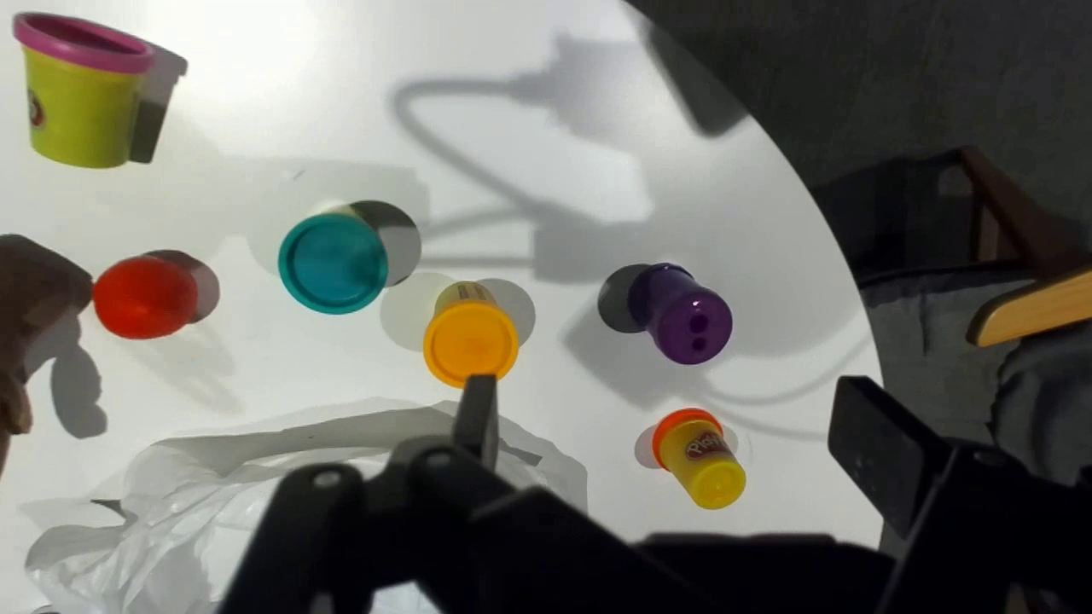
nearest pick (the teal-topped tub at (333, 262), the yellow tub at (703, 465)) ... The teal-topped tub
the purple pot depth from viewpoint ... 14.0 in
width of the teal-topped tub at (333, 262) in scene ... 2.0 in
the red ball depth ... 12.0 in
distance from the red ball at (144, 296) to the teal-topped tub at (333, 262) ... 3.6 in
